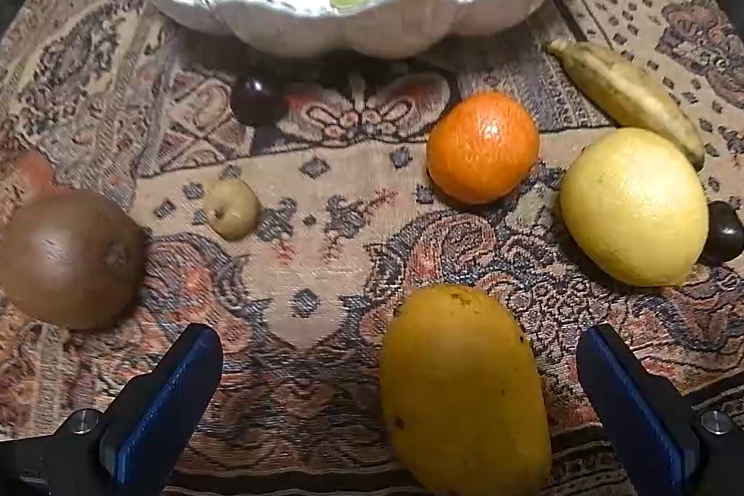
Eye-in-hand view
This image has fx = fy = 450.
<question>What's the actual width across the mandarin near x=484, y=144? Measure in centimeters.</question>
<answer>4.3</answer>
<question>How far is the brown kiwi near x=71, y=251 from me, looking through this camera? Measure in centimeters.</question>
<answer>12.5</answer>
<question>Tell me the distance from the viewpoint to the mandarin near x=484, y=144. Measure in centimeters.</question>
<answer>15.7</answer>
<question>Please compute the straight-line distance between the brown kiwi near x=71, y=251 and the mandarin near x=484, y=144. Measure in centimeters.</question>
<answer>15.0</answer>
